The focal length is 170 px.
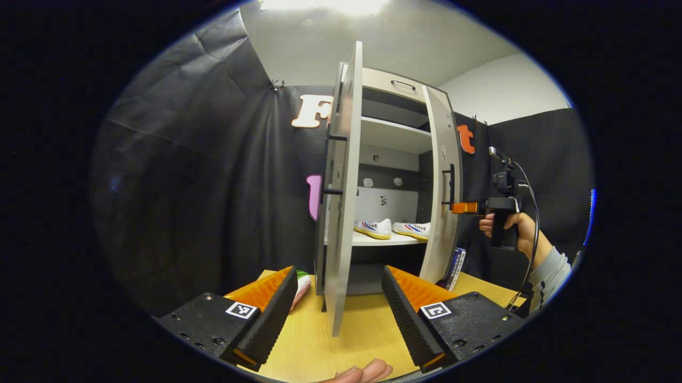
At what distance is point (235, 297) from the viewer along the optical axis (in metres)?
0.075

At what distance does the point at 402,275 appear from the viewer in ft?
0.393

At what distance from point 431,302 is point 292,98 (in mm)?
1291

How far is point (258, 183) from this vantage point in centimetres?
88.2

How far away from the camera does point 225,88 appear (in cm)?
41.5

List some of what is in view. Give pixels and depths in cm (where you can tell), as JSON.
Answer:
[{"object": "wooden table", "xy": [362, 335]}, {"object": "dark handle", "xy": [452, 183]}, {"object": "shoe cabinet", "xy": [394, 175], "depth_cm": 78.4}]

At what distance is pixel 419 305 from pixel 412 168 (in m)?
0.822

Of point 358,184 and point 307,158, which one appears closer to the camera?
point 358,184

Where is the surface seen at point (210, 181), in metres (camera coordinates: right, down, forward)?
(-0.469, -0.051, 0.481)

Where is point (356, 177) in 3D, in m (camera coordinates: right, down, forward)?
(0.022, -0.025, 0.226)

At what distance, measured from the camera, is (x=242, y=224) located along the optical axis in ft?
2.464

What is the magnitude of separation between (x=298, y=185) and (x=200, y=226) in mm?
605

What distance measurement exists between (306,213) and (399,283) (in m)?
0.879

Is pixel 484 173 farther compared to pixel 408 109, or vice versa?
pixel 484 173

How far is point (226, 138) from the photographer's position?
0.545 m

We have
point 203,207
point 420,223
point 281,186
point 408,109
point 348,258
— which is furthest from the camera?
point 281,186

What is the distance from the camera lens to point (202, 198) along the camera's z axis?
1.448ft

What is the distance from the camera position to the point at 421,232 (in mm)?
497
